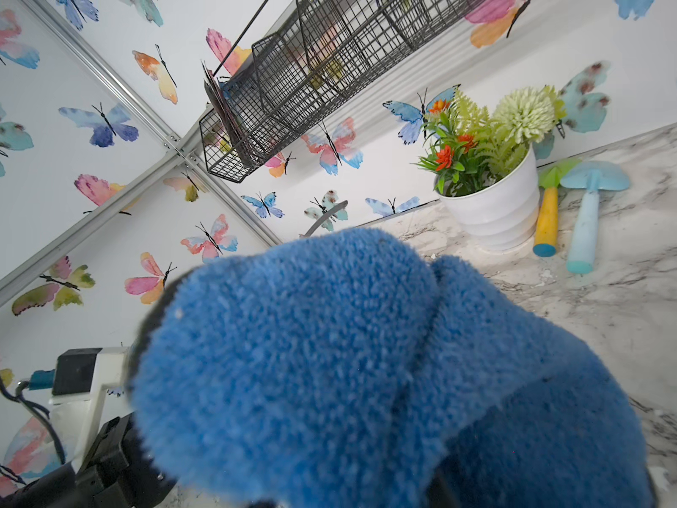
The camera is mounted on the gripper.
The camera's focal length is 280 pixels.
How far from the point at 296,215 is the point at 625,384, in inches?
roughly 30.4 inches

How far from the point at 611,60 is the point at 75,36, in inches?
roughly 41.4 inches

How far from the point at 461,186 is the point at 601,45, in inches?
roughly 10.4 inches

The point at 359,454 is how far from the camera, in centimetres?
4.4 centimetres from the camera.

